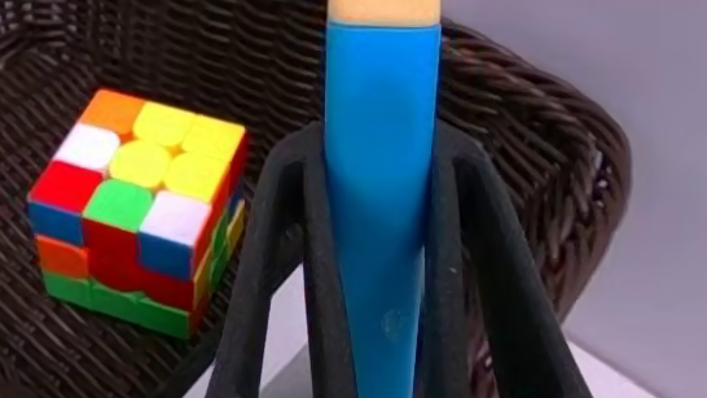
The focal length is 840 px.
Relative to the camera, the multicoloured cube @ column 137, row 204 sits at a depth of 262 mm.
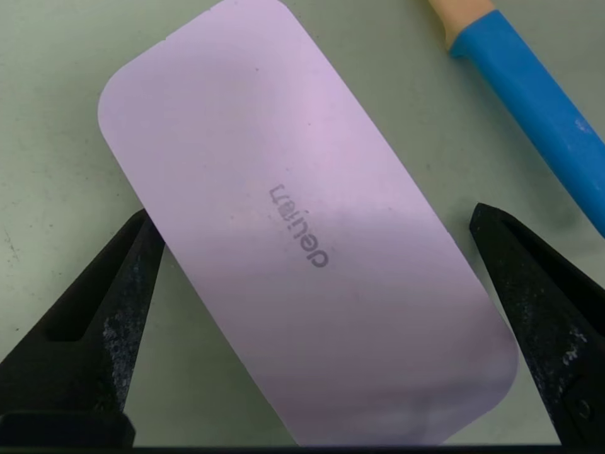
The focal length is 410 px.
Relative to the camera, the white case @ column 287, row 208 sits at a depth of 99 mm.
